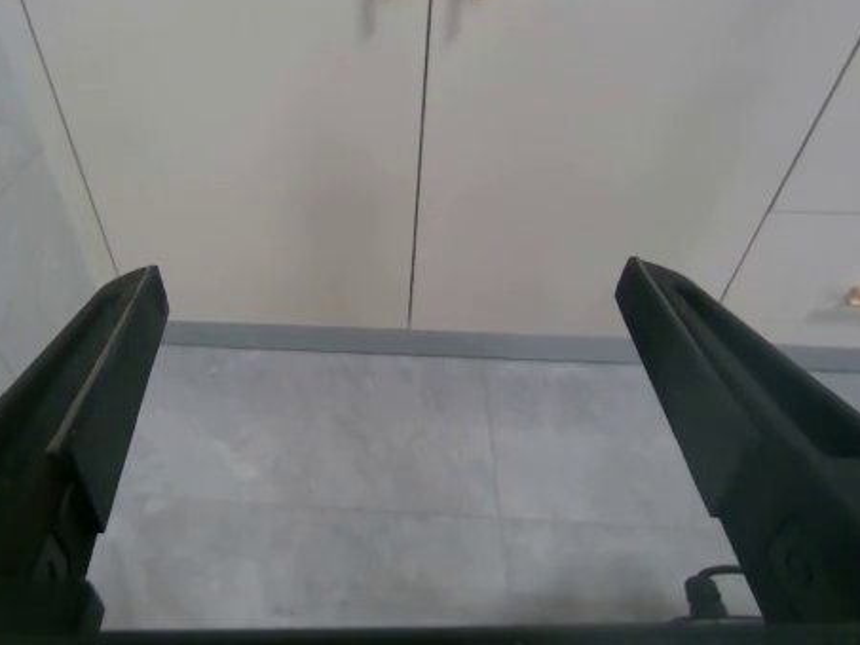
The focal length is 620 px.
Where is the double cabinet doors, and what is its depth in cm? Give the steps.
Position in the image: (407, 133)
Opposite edges: (78, 148), (796, 148)
Apparent span = 796 - 78 = 718 px
Real span ≈ 79.5 cm
Depth = focal length · real span / apparent span = 620 · 79.5 / 718 = 68.6 cm
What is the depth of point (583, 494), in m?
0.81
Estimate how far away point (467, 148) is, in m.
0.68
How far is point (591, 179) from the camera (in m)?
0.70
